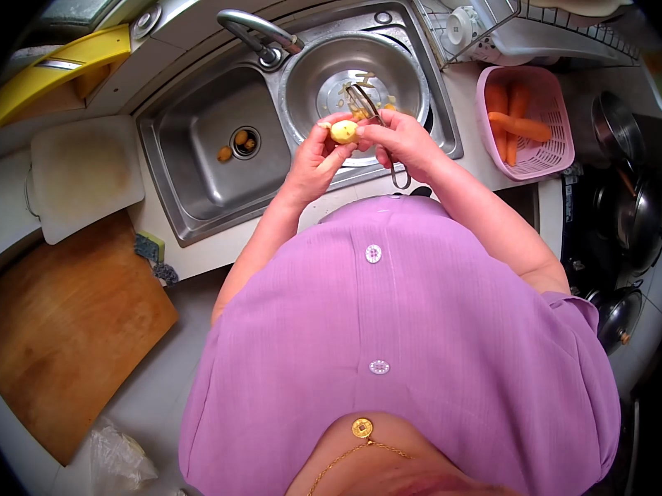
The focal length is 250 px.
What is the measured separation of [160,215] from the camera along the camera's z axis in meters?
0.585

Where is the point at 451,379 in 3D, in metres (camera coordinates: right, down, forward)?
(0.083, 0.090, 0.144)

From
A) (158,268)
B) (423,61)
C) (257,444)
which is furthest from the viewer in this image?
(158,268)

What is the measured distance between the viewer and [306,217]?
0.572 m

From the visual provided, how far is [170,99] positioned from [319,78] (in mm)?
400

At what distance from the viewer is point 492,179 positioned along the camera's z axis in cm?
47.8

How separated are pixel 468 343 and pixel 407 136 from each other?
234 millimetres

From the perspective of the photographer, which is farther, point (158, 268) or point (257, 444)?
point (158, 268)

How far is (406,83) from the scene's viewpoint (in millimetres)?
477

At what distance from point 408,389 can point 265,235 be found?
0.267m

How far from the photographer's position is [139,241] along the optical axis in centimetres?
59.0

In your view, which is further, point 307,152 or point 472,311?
point 307,152

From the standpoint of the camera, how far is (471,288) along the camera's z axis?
155 millimetres

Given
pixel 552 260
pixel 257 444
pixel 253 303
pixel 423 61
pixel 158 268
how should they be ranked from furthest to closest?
pixel 158 268 → pixel 423 61 → pixel 552 260 → pixel 253 303 → pixel 257 444

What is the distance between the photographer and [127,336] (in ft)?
1.750

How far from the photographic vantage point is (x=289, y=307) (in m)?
0.210

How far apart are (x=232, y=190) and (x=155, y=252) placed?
30.4cm

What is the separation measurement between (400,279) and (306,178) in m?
0.183

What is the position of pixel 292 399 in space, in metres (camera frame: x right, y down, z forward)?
(-0.030, 0.110, 0.160)

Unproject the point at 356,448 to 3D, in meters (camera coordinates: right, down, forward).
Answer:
(0.015, 0.132, 0.128)

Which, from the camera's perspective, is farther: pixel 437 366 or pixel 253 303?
pixel 253 303

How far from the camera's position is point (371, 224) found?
8.28 inches

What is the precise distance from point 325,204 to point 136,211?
57.5 centimetres
